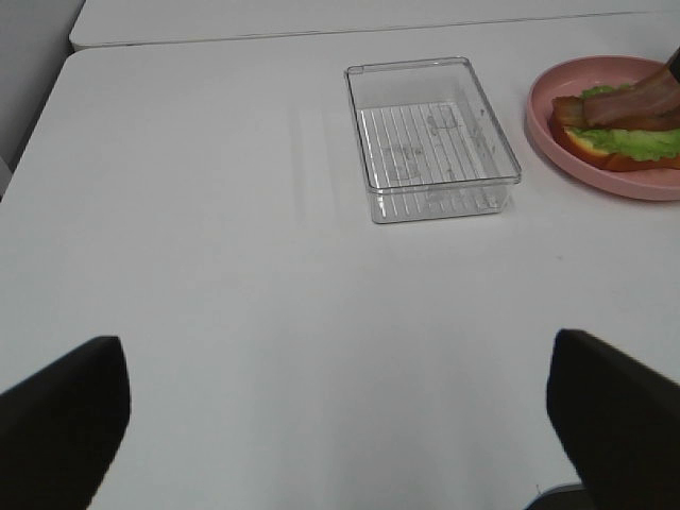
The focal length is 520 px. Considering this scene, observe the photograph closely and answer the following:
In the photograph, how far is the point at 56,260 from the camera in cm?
45.5

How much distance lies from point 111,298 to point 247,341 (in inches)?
4.80

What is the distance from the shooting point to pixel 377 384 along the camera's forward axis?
0.377m

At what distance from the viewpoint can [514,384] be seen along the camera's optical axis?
37.5 centimetres

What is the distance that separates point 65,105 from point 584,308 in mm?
573

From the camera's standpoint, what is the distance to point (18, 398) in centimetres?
8.8

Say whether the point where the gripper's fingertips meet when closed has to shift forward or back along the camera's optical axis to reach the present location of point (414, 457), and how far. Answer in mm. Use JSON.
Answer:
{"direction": "forward", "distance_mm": 222}

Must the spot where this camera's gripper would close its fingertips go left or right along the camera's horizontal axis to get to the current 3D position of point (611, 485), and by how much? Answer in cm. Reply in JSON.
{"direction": "right", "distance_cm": 5.1}

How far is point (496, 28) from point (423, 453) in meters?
0.565

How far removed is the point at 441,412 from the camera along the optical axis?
0.362 meters

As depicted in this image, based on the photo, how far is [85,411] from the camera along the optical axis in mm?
101

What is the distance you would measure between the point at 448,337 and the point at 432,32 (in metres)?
0.455

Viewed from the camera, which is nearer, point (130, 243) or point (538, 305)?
point (538, 305)

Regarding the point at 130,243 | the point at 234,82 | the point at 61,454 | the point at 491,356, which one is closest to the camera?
the point at 61,454

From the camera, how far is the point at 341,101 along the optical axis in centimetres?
60.1

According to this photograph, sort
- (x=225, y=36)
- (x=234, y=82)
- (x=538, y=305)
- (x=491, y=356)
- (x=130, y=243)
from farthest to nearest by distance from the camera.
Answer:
(x=225, y=36), (x=234, y=82), (x=130, y=243), (x=538, y=305), (x=491, y=356)

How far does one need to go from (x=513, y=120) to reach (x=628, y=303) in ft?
0.782

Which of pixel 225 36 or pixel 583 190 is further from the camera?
pixel 225 36

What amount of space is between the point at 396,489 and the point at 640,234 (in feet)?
1.014

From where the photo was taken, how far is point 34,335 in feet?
1.338

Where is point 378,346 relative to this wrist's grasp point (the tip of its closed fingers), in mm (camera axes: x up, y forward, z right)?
(-55, 276, 31)

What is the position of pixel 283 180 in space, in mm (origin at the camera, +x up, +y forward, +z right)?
(51, 518, -54)

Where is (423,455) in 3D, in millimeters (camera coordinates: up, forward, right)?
(-146, 344, 56)

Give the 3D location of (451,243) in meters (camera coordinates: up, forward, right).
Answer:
(-0.011, 0.463, 0.100)

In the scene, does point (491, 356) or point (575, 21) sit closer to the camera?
point (491, 356)

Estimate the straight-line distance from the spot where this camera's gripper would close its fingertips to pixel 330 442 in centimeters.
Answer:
25.4

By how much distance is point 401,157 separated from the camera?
0.539 metres
